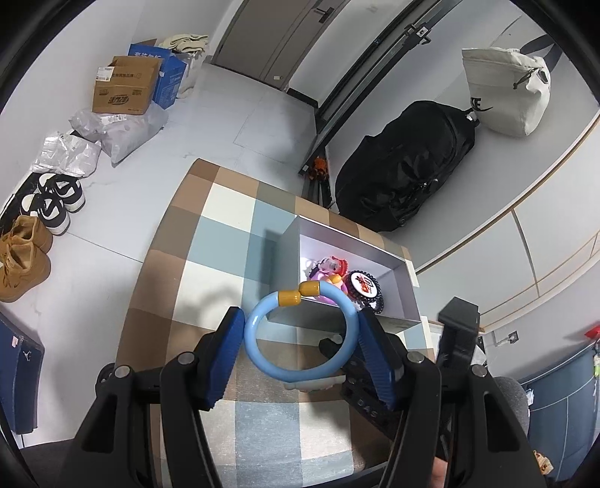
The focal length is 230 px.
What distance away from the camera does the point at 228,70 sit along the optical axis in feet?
5.37

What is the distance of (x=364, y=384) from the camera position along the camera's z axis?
0.549ft

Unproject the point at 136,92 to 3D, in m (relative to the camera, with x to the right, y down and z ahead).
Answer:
(-0.625, -0.628, 0.545)

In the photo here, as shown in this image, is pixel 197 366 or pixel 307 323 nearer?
pixel 197 366

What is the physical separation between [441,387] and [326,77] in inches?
98.59

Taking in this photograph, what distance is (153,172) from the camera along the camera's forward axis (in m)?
0.71

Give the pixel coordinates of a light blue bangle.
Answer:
(259, 357)

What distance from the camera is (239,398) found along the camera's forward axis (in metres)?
0.17

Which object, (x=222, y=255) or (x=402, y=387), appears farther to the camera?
(x=222, y=255)

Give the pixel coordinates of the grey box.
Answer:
(398, 323)

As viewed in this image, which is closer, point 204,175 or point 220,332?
point 220,332

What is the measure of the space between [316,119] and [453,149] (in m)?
1.77

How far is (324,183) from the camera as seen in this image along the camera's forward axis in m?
1.16

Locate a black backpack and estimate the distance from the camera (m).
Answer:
(405, 169), 0.476 m

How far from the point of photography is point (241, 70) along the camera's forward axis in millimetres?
1688

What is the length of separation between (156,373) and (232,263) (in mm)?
174

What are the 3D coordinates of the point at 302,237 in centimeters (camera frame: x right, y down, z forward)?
(0.3, -2.1, 26.4)

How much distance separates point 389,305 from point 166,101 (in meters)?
1.32

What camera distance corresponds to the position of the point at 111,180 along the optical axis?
59.0 cm

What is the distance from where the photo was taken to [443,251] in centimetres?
48.0

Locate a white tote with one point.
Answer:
(506, 90)
